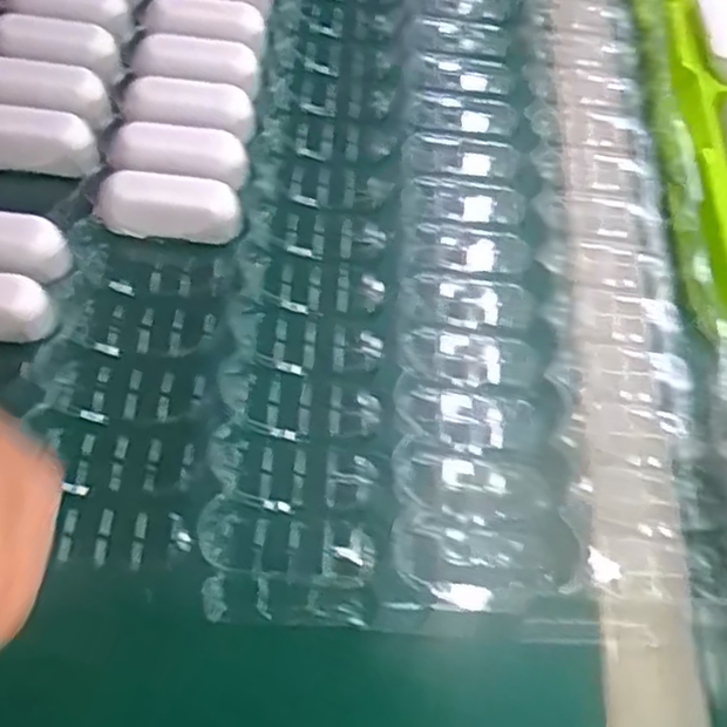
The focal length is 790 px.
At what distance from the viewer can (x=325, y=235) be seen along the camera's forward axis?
1.300 feet

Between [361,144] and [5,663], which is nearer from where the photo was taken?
[5,663]

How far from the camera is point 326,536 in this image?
0.333 meters

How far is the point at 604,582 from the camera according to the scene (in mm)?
339

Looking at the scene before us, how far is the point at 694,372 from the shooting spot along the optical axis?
0.380 m

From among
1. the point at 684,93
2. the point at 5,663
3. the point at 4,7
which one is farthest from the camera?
the point at 684,93

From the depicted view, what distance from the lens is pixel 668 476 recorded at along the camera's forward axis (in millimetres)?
361

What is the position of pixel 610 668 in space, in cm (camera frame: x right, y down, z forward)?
(10.1, 12.3, 33.2)

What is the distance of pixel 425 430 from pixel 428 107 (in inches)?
7.57

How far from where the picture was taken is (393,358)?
370 mm

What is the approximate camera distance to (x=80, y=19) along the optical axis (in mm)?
407

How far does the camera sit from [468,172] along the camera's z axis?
42.9 cm

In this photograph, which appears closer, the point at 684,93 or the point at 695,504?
the point at 695,504

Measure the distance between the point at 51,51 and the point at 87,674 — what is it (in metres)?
0.296

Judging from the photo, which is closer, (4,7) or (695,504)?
(695,504)

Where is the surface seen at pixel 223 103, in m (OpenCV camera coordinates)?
(-0.071, -0.133, 0.390)

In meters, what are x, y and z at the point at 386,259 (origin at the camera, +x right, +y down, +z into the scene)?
(0.011, -0.053, 0.391)

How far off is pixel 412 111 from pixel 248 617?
0.276 m

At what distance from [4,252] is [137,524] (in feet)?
0.438

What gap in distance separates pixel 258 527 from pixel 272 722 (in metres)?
0.073

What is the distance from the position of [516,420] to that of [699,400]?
0.292 ft

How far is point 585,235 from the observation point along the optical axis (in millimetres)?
414

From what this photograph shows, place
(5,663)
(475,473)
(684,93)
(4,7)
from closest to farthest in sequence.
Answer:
(5,663), (475,473), (4,7), (684,93)
